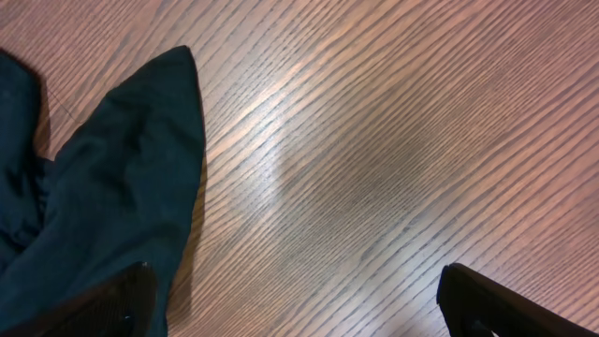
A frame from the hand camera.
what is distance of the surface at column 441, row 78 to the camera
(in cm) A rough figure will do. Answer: 25 centimetres
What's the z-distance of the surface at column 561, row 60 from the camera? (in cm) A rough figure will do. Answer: 25 centimetres
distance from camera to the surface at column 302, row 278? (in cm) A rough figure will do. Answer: 28 centimetres
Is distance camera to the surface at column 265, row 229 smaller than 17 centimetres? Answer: Nope
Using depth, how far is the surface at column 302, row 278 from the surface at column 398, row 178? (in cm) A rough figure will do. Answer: 13 centimetres
